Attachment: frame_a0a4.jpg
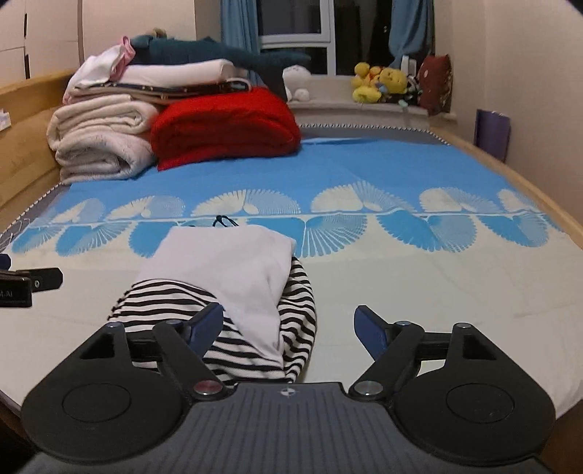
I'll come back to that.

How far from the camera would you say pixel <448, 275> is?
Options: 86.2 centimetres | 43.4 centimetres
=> 43.4 centimetres
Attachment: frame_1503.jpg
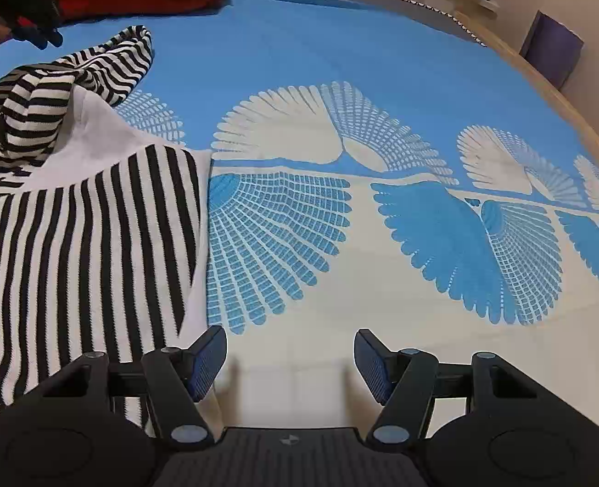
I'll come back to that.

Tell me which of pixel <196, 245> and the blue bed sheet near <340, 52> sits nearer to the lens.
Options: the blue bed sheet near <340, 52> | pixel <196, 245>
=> pixel <196, 245>
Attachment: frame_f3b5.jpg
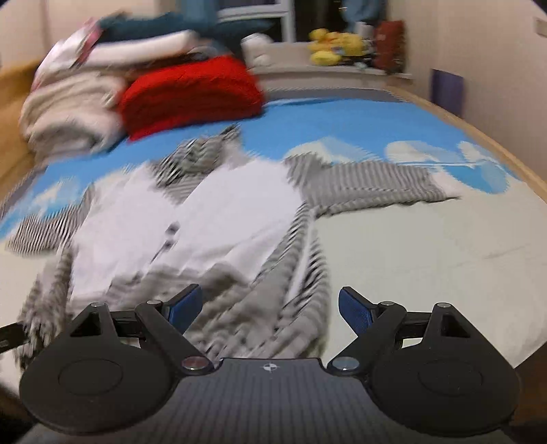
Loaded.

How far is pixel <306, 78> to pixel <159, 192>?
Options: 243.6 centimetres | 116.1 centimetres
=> 116.1 centimetres
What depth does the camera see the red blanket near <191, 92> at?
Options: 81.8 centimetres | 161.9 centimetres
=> 81.8 centimetres
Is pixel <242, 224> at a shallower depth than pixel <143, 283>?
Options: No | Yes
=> No
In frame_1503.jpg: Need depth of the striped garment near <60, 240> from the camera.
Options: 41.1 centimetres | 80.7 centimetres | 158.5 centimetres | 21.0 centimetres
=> 21.0 centimetres
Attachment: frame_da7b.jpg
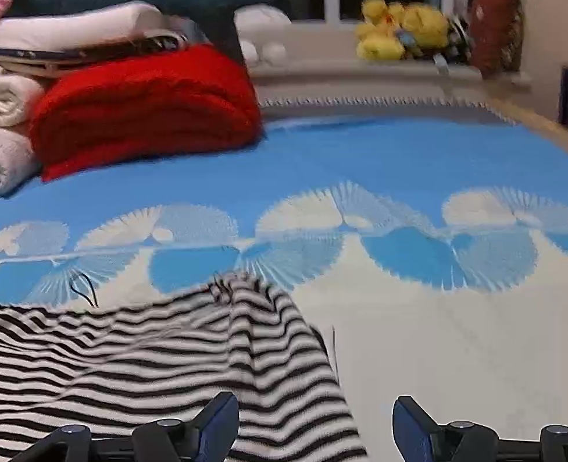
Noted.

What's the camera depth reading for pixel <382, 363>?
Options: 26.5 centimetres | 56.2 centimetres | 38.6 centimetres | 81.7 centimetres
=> 38.6 centimetres
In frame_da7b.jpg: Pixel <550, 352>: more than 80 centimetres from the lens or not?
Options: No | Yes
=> No
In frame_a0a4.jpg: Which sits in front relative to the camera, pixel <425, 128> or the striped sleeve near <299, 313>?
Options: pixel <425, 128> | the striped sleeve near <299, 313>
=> the striped sleeve near <299, 313>
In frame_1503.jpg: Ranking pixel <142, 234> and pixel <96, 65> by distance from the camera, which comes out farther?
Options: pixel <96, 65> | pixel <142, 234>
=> pixel <96, 65>
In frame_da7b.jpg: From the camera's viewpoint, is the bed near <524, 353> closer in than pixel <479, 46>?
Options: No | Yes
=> Yes
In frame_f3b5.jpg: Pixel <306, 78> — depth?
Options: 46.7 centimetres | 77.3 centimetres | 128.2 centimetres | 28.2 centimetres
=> 128.2 centimetres
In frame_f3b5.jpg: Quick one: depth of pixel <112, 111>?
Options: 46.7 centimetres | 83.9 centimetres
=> 83.9 centimetres
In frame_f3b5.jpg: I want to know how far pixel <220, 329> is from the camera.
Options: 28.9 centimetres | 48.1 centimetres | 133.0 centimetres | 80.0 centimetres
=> 28.9 centimetres
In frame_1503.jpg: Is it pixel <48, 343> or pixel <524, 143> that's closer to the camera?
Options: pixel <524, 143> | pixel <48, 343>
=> pixel <48, 343>
